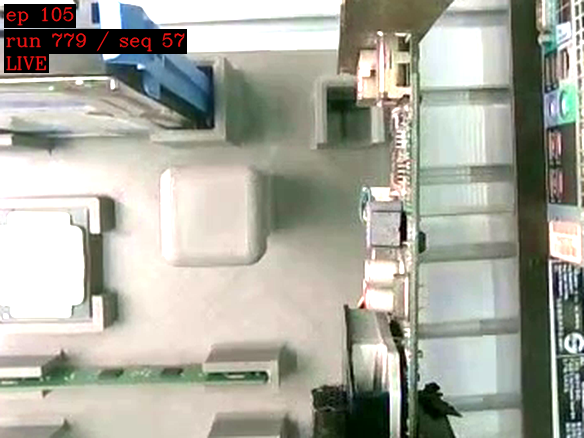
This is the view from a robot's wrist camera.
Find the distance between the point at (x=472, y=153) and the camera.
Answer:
12.9 in
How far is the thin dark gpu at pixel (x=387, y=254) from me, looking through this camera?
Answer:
6.2 in
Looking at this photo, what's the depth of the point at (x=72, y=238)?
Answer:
12.6 in
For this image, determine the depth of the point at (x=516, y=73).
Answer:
12.1 in
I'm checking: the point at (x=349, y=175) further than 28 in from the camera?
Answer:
No
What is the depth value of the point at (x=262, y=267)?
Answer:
13.1 in
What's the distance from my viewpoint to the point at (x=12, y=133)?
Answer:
11.7 in
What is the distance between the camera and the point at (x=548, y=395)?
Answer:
12.5 in
